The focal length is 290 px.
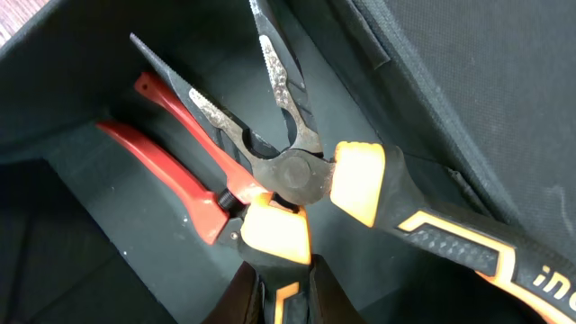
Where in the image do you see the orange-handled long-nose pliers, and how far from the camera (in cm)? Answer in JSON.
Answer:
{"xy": [297, 175], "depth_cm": 7.2}

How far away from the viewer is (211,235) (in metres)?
0.163

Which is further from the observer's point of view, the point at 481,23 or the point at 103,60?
the point at 103,60

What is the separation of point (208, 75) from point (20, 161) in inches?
4.66

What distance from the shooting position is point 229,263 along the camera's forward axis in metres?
0.183

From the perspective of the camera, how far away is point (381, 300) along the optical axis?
0.586ft

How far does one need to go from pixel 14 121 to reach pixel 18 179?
47 millimetres

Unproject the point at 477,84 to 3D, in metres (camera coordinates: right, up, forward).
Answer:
(0.058, 0.023, 0.087)

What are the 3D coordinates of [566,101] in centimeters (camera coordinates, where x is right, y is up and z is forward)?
(9.8, 2.1, 10.1)

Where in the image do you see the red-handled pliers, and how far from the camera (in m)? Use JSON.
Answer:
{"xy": [171, 171], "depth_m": 0.166}

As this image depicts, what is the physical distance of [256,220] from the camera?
0.233 ft

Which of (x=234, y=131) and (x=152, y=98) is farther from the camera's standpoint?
(x=152, y=98)

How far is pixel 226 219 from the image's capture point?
16.0 centimetres

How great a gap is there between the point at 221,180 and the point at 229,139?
97 mm

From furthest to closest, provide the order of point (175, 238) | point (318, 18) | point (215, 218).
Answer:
point (175, 238) > point (215, 218) > point (318, 18)

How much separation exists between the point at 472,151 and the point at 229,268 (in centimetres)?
15.0

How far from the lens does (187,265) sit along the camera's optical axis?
0.607 ft

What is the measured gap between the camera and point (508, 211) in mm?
88

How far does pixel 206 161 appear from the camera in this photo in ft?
0.572
